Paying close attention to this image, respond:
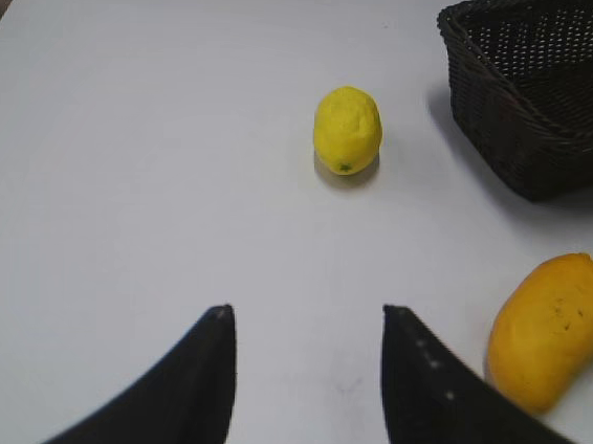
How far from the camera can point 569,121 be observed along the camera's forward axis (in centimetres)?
47.6

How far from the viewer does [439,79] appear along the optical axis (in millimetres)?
529

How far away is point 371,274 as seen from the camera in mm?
381

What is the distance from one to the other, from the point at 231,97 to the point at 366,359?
0.293 meters

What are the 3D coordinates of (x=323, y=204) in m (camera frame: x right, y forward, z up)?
(0.022, 0.423, 0.014)

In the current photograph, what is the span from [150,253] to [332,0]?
40.5 cm

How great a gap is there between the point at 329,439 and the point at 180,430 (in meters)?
0.259

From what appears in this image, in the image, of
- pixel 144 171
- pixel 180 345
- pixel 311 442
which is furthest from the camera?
pixel 144 171

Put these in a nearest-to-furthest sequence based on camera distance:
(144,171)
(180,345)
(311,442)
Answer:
(180,345), (311,442), (144,171)

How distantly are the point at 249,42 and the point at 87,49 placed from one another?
174mm

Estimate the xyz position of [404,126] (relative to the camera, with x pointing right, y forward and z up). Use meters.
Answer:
(0.103, 0.483, 0.091)

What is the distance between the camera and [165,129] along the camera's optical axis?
477mm

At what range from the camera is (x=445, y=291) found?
0.372 metres

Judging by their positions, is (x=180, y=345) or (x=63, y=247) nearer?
(x=180, y=345)

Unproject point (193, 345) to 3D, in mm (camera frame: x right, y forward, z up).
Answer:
(-19, 98, -23)

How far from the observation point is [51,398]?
1.069ft

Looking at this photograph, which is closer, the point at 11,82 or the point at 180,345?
the point at 180,345

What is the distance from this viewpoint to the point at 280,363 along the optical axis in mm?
340

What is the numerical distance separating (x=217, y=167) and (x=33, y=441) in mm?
241

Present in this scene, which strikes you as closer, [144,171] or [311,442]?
[311,442]

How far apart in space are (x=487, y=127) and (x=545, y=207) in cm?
8.4

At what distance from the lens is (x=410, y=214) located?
41.7 centimetres

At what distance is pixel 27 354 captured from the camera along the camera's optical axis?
342mm
